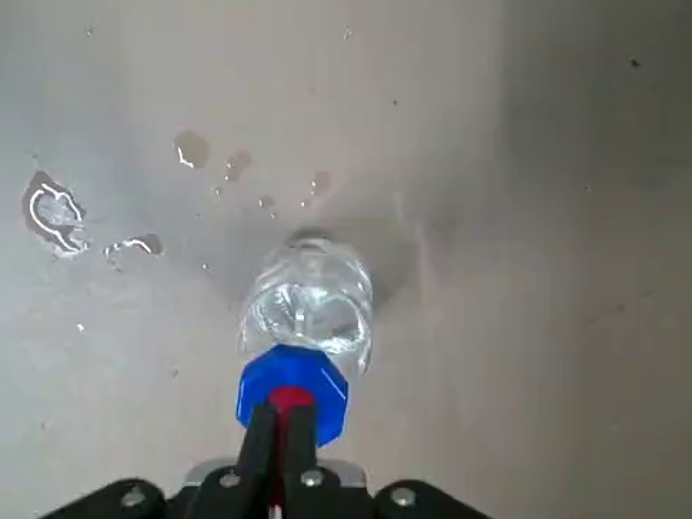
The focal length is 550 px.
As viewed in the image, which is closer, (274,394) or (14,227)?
(274,394)

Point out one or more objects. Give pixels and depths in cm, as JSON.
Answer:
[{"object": "dropper bottle", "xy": [303, 321], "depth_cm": 21.1}]

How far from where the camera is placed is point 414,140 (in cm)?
25.3

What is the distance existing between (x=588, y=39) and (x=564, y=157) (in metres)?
0.05

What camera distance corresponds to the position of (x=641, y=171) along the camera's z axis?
254 millimetres

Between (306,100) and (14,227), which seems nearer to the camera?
(306,100)

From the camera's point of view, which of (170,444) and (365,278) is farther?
(170,444)

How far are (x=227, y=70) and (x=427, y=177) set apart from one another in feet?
0.34

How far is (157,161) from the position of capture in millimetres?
260

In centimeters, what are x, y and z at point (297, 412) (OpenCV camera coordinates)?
(-1.3, 3.9, 14.1)

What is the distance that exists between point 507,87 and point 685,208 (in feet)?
0.33

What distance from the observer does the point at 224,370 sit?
0.961 ft

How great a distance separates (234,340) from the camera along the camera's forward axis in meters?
0.29

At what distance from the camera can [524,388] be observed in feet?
0.95

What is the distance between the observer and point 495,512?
314mm

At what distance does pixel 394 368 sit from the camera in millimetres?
289

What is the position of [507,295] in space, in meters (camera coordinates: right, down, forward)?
(0.078, 0.018, 0.274)

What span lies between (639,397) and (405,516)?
9.28 inches
